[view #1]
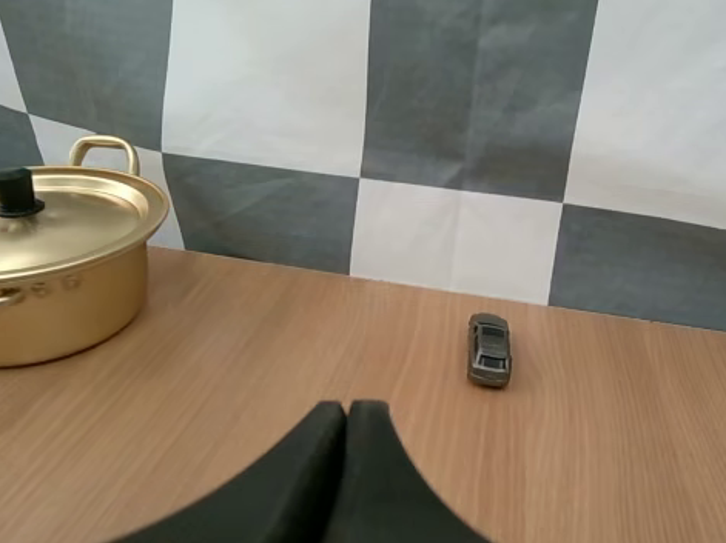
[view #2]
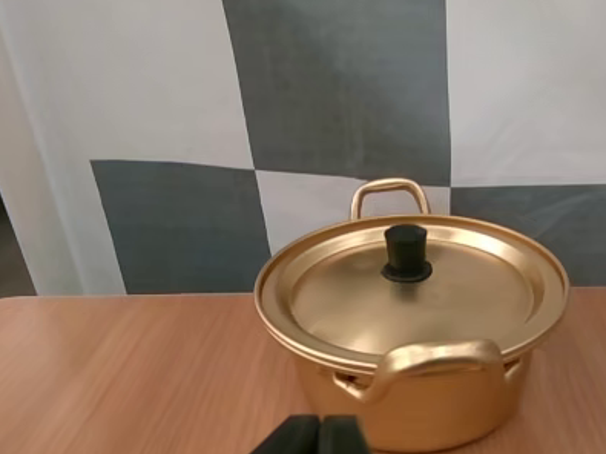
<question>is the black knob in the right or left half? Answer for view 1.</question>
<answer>left</answer>
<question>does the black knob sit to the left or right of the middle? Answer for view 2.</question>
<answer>right</answer>
